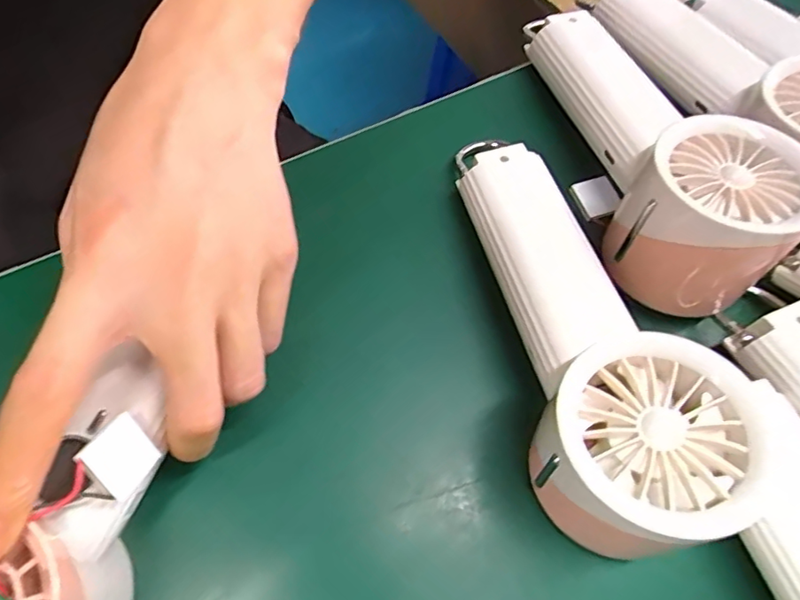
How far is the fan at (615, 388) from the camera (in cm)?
21.5
